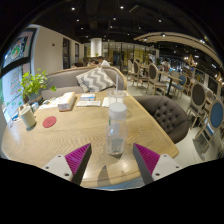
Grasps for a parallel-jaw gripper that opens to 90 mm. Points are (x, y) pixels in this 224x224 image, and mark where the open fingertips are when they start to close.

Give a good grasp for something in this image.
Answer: [[103, 117], [130, 119]]

